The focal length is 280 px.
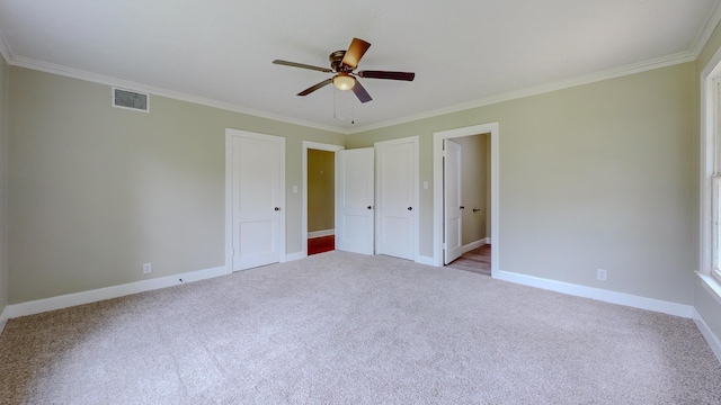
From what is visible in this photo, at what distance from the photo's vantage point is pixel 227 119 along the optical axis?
3.97 m

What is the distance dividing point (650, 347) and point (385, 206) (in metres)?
3.55

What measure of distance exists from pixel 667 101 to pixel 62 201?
6042 mm

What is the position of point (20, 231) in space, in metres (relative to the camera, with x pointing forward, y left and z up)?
(2.65, 3.24, -0.27)

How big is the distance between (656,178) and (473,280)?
2.11 m

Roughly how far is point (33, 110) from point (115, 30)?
56.0 inches

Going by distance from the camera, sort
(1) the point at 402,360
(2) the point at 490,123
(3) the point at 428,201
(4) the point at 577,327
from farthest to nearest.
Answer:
(3) the point at 428,201
(2) the point at 490,123
(4) the point at 577,327
(1) the point at 402,360

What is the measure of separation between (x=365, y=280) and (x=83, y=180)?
3.34 m

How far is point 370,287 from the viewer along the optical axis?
135 inches

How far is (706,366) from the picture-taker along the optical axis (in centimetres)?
186

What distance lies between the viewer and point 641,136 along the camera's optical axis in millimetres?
2760

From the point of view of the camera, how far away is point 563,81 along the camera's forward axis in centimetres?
313

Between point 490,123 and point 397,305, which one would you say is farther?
point 490,123

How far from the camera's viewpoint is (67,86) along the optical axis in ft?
9.32

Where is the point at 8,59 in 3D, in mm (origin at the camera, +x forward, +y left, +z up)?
(2525, 3202, 1306)

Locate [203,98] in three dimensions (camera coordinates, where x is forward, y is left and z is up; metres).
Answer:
(3.69, 2.09, 1.39)

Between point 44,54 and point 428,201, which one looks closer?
point 44,54

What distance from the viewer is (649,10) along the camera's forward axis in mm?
1931

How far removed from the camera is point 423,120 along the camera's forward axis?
4.48 metres

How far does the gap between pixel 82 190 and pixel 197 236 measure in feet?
4.06

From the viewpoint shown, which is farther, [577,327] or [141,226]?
[141,226]

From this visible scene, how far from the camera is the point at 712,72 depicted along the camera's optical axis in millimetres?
2123

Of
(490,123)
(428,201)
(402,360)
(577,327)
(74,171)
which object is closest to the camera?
(402,360)
